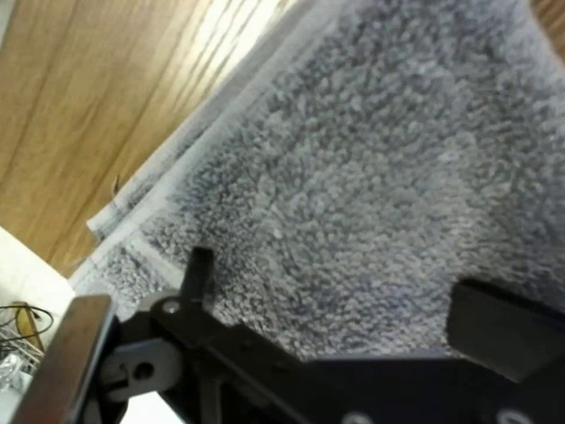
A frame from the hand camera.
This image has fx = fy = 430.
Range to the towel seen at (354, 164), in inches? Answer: Estimated at 5.4 inches.
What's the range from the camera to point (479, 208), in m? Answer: It's 0.135 metres away.
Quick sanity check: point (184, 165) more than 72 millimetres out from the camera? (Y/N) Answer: Y
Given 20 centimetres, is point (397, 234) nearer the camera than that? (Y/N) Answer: Y
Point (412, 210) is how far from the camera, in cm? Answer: That's 13.8 centimetres.
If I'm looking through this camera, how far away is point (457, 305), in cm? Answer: Approximately 14.3 centimetres.
